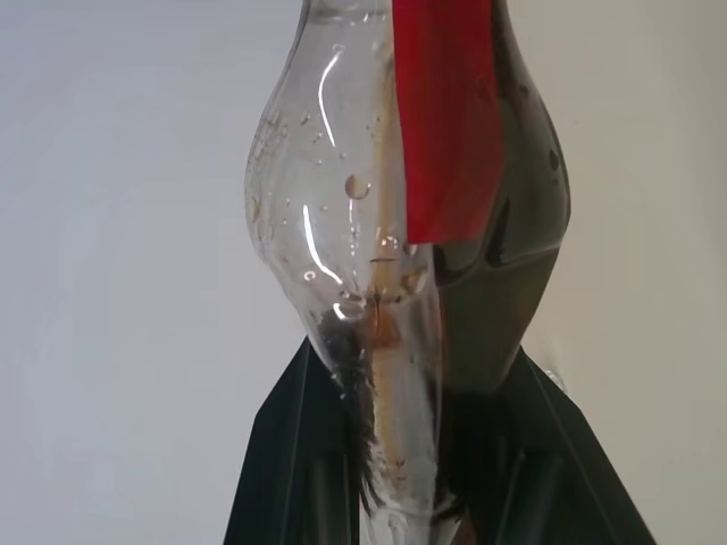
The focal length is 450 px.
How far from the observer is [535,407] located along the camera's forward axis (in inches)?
2.68

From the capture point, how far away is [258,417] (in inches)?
2.72

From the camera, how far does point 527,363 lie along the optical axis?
0.252ft

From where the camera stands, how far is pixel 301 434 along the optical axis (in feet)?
0.207

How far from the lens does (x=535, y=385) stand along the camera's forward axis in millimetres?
72

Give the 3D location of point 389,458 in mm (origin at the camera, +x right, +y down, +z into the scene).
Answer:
(4, 28, 68)

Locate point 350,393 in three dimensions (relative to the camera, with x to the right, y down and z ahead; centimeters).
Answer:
(-0.2, 1.8, 6.7)

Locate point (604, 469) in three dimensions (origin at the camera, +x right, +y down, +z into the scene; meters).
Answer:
(0.035, 0.028, 0.063)

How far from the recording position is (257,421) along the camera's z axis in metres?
0.068

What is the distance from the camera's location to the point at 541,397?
0.229 ft

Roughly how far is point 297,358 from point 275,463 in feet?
0.066

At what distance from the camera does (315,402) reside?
67 millimetres

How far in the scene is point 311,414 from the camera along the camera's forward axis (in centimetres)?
6.5
